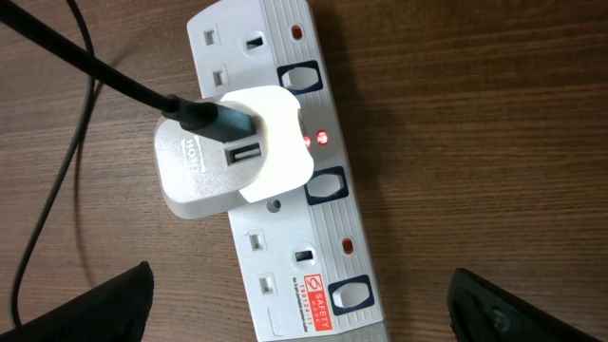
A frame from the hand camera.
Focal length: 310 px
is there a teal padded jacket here no
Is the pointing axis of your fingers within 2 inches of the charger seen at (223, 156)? yes
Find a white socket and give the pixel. (289, 275)
